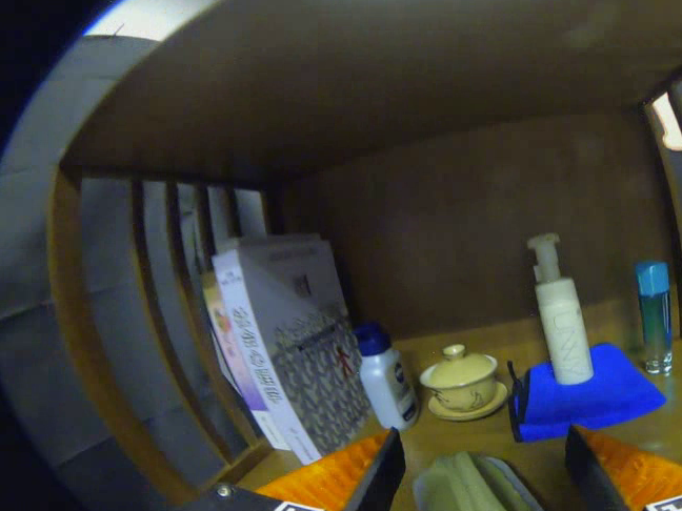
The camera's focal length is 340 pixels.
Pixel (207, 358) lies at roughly three hundred thirty-three millimetres from the camera.
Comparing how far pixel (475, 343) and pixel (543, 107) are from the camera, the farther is pixel (475, 343).
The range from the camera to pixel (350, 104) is two hundred ninety-six millimetres.
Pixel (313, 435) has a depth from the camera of two hundred eighty-five millimetres.
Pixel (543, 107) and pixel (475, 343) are three hundred forty-eight millimetres apart.
